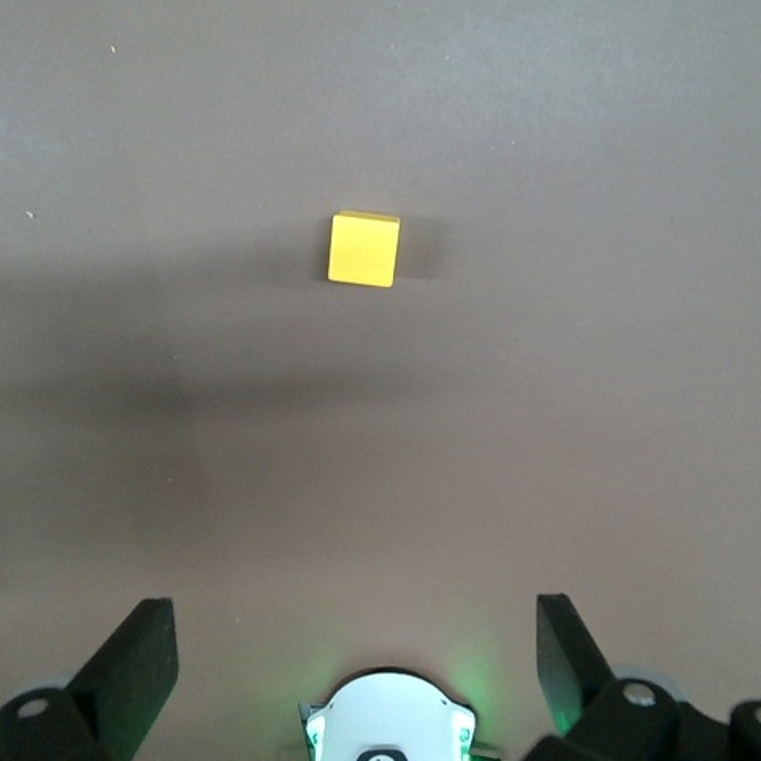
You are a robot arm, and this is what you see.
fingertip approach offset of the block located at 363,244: 0.322 meters
